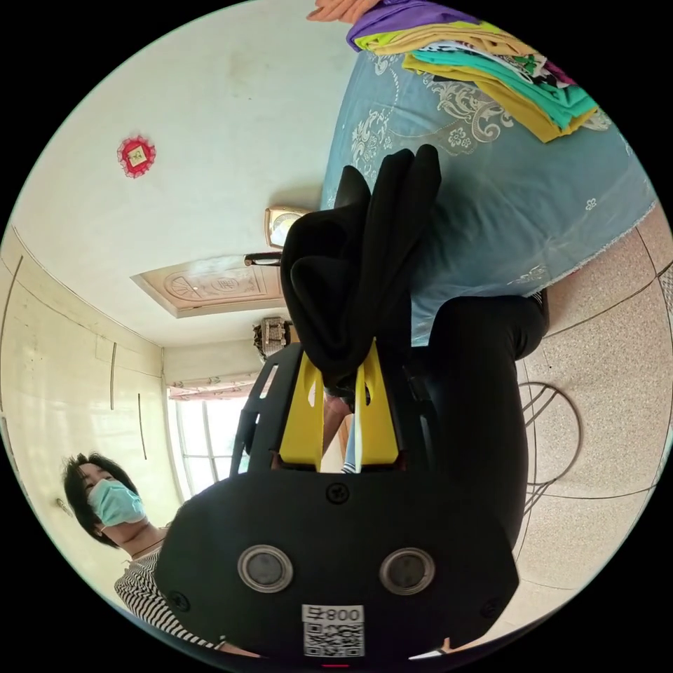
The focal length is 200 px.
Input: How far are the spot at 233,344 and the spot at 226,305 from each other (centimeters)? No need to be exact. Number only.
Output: 121
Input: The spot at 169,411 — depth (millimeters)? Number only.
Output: 2870
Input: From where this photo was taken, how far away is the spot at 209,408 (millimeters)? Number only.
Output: 3233
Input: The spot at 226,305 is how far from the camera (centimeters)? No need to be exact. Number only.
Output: 245
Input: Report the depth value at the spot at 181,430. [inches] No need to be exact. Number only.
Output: 118
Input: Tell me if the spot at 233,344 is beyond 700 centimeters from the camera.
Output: Nope.
